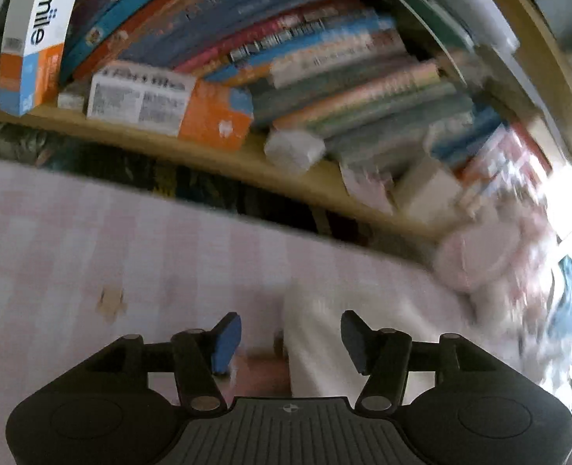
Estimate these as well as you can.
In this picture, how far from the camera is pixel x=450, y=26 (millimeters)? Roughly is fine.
170
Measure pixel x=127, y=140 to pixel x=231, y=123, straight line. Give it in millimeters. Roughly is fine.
90
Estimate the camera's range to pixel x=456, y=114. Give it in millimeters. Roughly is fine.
298
